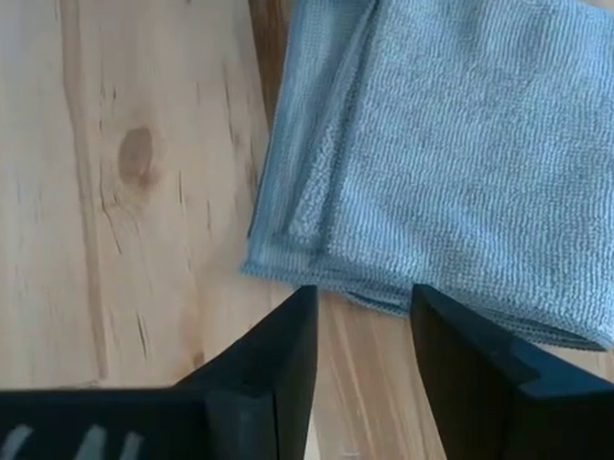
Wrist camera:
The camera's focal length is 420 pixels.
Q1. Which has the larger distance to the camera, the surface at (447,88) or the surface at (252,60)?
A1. The surface at (252,60)

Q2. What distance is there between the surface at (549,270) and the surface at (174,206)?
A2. 16.5 centimetres

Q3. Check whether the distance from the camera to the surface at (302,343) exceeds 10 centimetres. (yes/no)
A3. No

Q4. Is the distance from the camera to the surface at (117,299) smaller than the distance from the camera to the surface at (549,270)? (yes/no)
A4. No

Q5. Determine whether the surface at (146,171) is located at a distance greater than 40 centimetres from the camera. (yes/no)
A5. No

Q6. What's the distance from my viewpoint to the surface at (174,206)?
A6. 19.9 centimetres

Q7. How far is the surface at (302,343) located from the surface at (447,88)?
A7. 14.2 centimetres

